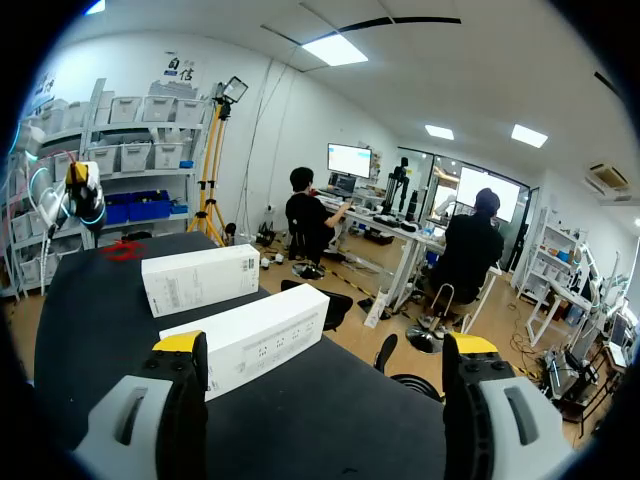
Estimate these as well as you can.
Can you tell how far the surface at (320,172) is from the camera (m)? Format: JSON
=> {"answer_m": 3.61}
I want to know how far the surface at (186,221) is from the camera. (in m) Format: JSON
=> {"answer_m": 2.01}
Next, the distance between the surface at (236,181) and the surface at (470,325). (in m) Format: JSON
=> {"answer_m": 2.99}
